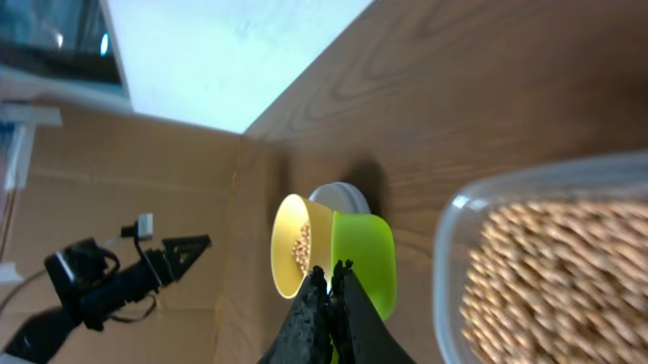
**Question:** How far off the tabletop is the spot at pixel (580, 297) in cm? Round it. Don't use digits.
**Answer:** five centimetres

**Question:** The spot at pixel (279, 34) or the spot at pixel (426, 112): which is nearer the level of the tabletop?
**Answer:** the spot at pixel (426, 112)

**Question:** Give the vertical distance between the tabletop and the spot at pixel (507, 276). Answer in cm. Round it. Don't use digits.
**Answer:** six centimetres

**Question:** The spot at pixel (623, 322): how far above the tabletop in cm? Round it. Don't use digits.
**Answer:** five centimetres

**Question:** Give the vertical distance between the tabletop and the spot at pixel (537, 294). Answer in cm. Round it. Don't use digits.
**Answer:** six centimetres

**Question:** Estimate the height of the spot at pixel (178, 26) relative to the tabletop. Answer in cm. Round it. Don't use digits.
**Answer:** twenty-four centimetres

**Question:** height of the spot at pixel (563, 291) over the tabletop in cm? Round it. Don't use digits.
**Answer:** five centimetres

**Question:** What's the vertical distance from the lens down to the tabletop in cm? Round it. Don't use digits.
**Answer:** twenty-three centimetres

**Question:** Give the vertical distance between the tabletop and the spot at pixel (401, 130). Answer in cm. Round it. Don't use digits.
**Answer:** zero centimetres

